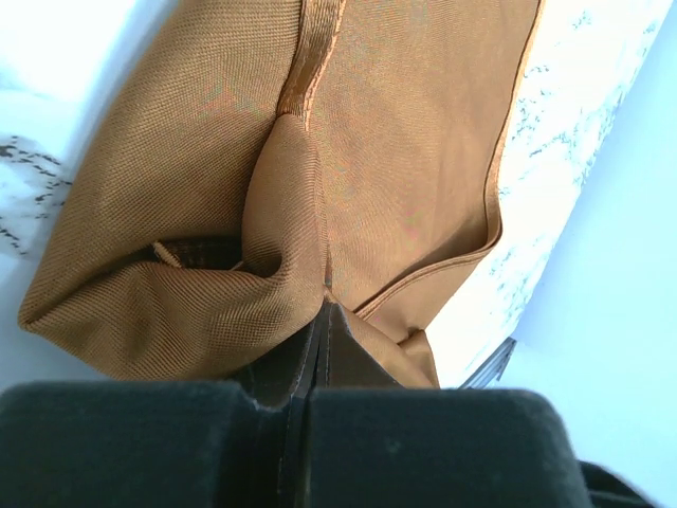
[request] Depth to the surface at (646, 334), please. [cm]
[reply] Approximately 66.1 centimetres
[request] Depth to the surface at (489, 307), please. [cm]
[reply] Approximately 47.0 centimetres
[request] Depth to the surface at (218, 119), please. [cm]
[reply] Approximately 9.9 centimetres
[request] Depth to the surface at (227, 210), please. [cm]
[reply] Approximately 11.3 centimetres
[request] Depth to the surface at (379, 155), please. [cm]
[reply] Approximately 15.7 centimetres
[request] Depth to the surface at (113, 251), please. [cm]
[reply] Approximately 9.1 centimetres
